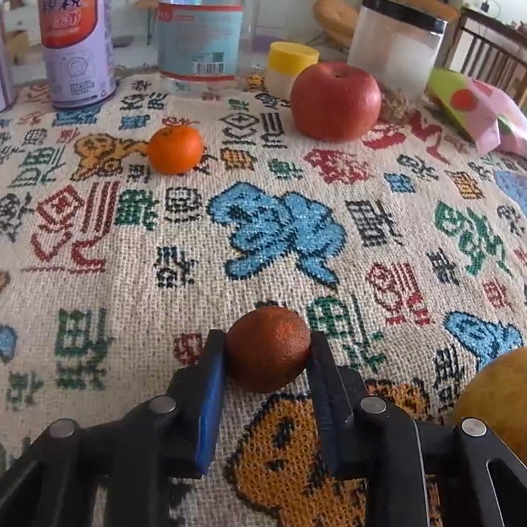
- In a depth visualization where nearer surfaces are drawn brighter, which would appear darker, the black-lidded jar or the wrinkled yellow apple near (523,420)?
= the black-lidded jar
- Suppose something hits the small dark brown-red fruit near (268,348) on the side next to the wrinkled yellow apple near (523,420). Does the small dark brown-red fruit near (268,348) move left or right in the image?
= left
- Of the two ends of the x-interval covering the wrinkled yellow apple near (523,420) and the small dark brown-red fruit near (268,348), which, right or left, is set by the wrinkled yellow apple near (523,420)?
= right
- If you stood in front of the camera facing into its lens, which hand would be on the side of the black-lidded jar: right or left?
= left
